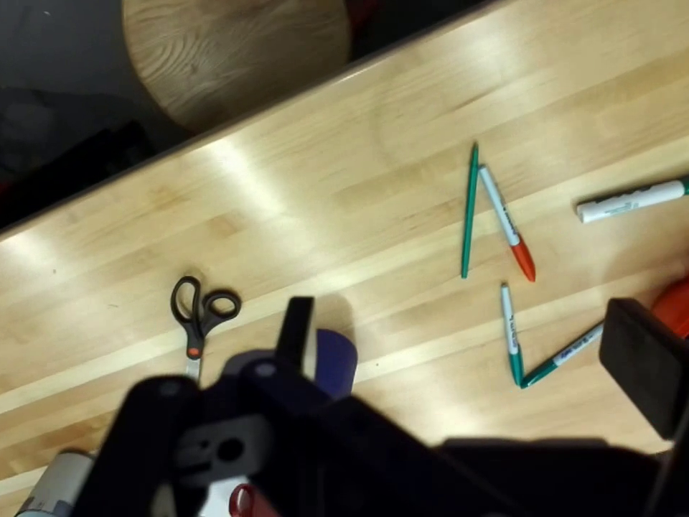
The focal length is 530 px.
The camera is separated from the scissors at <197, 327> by 60 centimetres.
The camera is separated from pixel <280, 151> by 50 centimetres.
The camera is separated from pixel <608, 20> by 42 centimetres.
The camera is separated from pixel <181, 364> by 64 centimetres.
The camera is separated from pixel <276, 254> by 55 centimetres.
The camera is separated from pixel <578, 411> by 63 centimetres.
